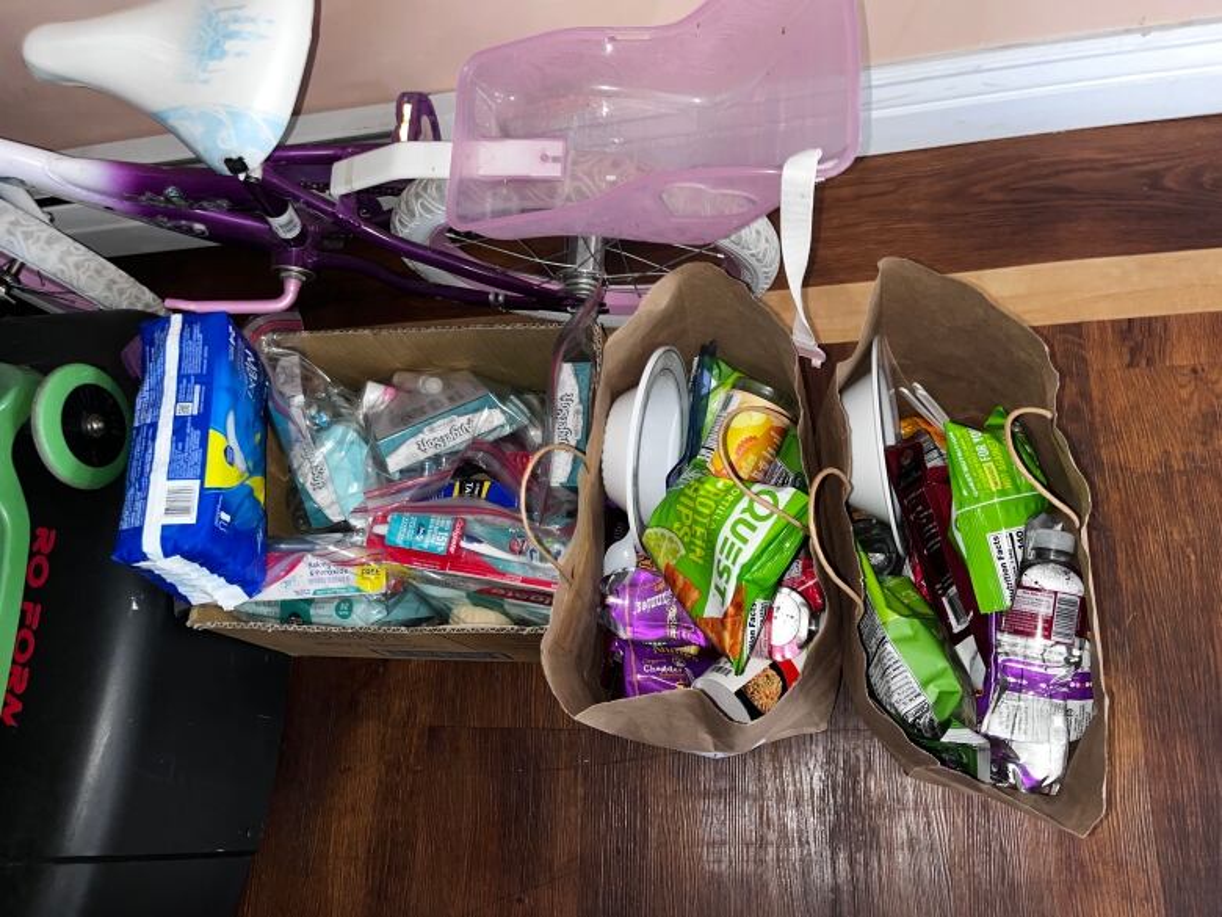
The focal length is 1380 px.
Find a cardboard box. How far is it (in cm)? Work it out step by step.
Pixel: (353, 370)
Endpoints: (343, 656), (450, 323)
Size in the image = sqrt((450 - 343)^2 + (656 - 323)^2) = 350 px
Real size ≈ 25.2 cm
Depth = focal length * real size / size in the image = 1380 * 25.2 / 350 = 99.4 cm
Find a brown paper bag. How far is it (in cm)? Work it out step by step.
Pixel: (968, 391)
Endpoints: (931, 273), (1025, 809)
Size in the image = sqrt((1025 - 931)^2 + (809 - 273)^2) = 544 px
Real size ≈ 34.2 cm
Depth = focal length * real size / size in the image = 1380 * 34.2 / 544 = 86.8 cm
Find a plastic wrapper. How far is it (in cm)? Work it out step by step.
Pixel: (196, 464)
Endpoints: (196, 317), (196, 602)
Size in the image = 602 - 317 = 285 px
Real size ≈ 18.5 cm
Depth = focal length * real size / size in the image = 1380 * 18.5 / 285 = 89.6 cm
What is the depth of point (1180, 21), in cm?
99.4
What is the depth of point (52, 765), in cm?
86.1
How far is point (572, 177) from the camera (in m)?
0.89
